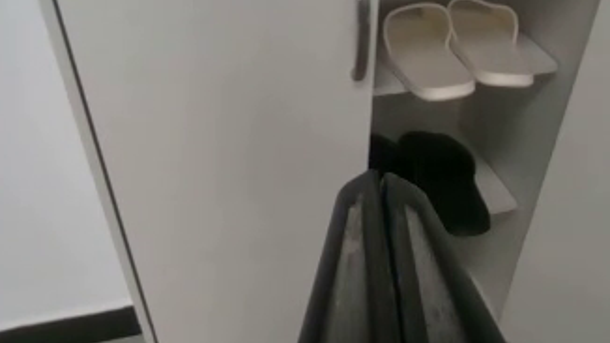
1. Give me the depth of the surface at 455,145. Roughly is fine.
94 centimetres
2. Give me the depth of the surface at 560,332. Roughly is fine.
89 centimetres
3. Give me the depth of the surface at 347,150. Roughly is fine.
65 centimetres
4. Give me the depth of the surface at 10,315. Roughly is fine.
108 centimetres
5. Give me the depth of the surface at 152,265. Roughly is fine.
68 centimetres
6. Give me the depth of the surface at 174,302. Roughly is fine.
72 centimetres
